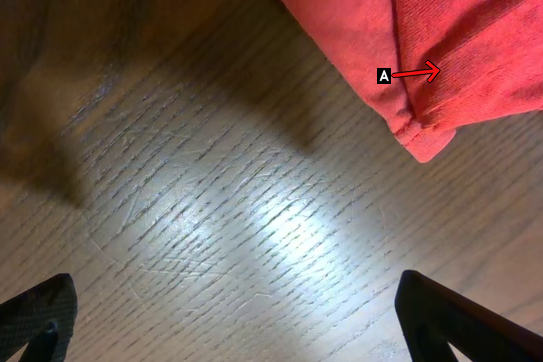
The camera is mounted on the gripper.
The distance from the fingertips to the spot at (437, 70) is 3.6 in.
